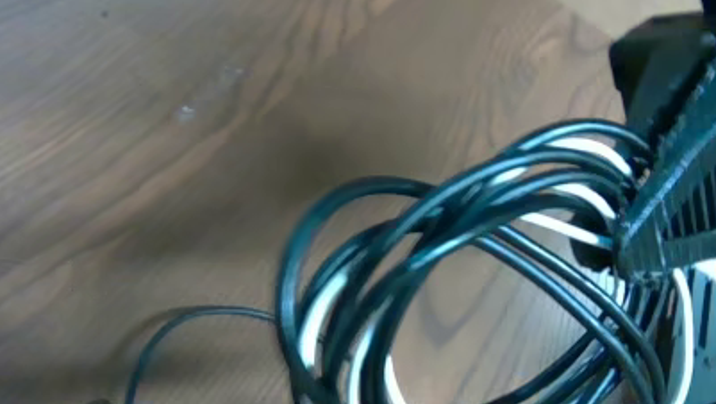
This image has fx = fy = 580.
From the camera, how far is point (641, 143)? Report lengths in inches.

Point (641, 143) sits about 6.4 inches away.

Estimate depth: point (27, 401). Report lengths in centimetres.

Estimated at 30.5 centimetres.

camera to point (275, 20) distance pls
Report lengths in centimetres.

Looks like 56.9 centimetres.

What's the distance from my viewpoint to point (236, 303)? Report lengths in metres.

Depth: 0.380 metres.

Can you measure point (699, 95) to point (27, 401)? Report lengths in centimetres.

I get 33.6 centimetres.

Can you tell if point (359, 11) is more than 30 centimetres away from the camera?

yes

